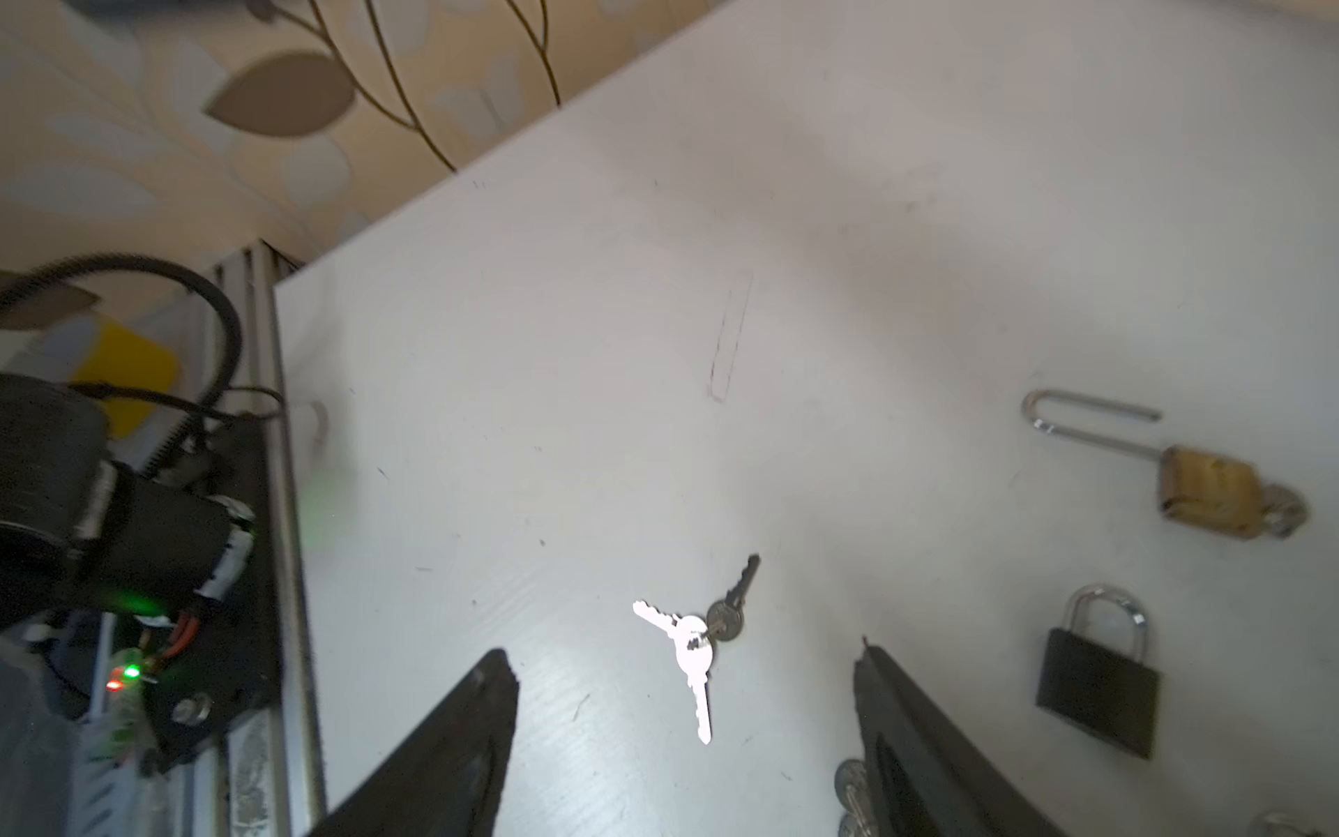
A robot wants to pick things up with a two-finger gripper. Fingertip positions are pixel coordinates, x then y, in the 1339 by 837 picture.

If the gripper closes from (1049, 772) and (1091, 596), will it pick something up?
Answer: Yes

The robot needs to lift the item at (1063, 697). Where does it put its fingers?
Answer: [[1071, 802], [1112, 591]]

